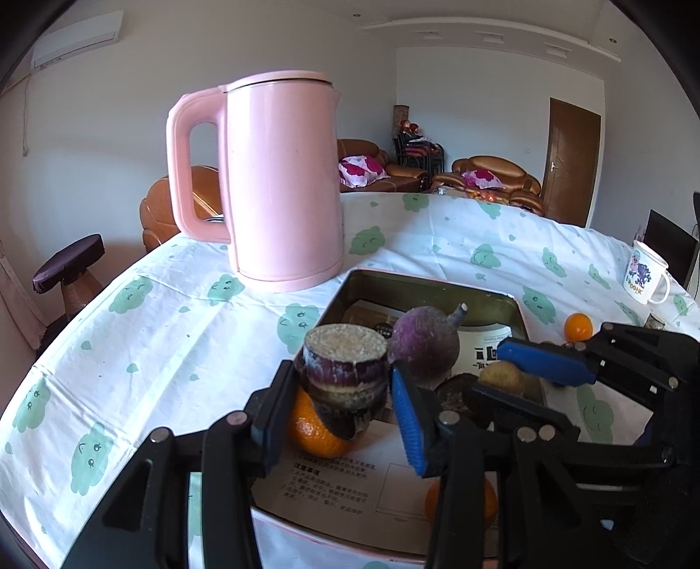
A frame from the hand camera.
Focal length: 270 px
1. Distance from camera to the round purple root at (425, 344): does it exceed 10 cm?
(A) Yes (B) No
A
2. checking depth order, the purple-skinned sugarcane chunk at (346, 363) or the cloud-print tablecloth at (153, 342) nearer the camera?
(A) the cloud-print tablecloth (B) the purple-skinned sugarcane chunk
B
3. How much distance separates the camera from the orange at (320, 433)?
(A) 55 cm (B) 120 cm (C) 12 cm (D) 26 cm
C
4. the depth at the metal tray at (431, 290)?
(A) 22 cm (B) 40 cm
A
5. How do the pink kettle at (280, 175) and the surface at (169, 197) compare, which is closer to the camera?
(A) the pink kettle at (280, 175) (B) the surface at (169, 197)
A
